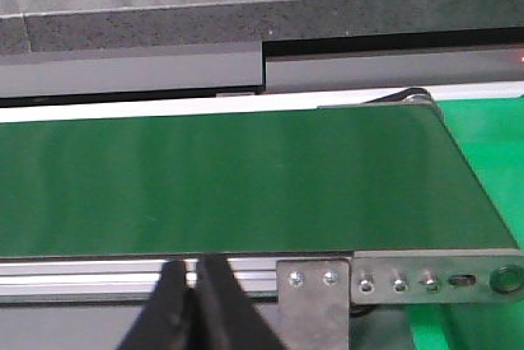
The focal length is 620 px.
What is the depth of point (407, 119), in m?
0.40
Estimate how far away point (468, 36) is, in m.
0.59
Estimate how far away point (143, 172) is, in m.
0.37
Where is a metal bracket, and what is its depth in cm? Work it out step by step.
Pixel: (313, 285)
Edges: (280, 314), (349, 314)
Size in the image = 349 − 280 = 69 px
Physical size ≈ 3.2 cm
Distance from the camera = focal length × physical size ÷ size in the image = 620 × 3.2 ÷ 69 = 28.8 cm
